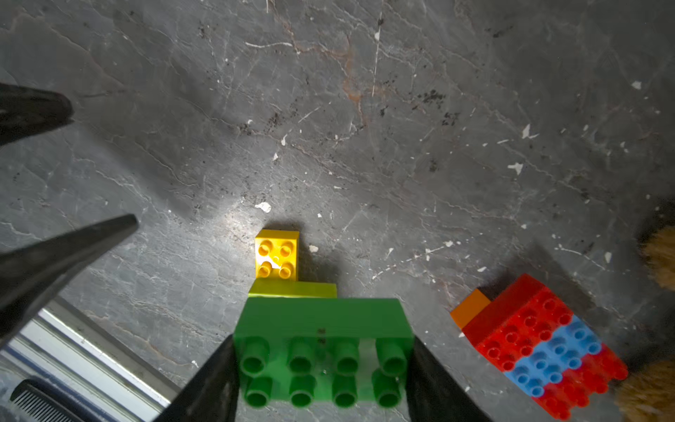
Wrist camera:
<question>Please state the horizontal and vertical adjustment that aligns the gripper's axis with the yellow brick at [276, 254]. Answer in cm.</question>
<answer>It's 3.9 cm to the left and 2.0 cm down.</answer>
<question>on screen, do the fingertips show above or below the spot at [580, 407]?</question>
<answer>The fingertips appear above the spot at [580, 407] in the image.</answer>
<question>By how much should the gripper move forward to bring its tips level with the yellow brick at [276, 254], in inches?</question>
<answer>Estimated 3.4 in.</answer>
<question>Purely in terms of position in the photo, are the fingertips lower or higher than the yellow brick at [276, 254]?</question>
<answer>In the photo, the fingertips appear lower than the yellow brick at [276, 254].</answer>
